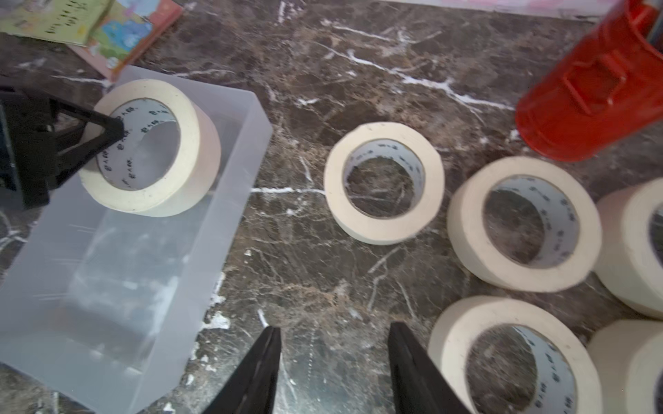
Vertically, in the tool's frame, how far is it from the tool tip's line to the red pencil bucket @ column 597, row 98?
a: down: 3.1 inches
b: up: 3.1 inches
b
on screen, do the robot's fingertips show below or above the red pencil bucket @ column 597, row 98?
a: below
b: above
a
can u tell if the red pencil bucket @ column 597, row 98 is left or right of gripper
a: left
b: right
b
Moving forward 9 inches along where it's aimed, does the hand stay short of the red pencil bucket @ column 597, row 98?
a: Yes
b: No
b
